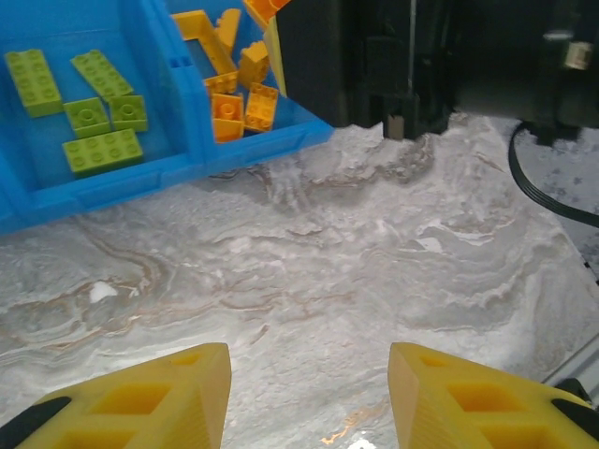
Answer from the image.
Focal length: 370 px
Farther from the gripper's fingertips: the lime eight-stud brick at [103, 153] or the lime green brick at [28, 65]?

lime green brick

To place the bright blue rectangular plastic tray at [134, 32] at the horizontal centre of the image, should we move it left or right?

right

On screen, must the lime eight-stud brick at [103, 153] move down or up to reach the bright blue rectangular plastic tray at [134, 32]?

up

